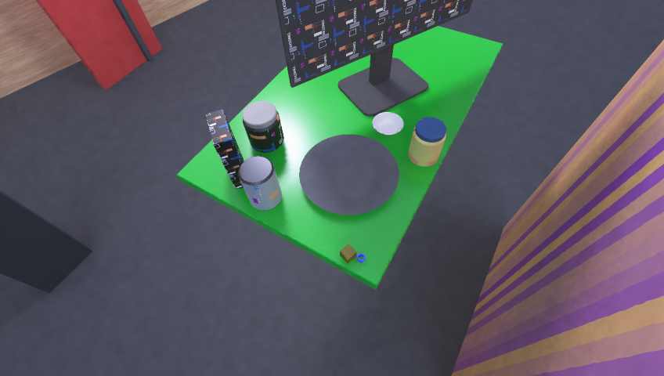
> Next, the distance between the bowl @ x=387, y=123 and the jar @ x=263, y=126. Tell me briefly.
About 0.33 metres apart.
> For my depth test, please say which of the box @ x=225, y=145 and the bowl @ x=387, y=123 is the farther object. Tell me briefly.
The farther one is the bowl.
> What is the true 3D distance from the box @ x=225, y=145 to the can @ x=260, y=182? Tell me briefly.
Estimated: 0.10 metres.
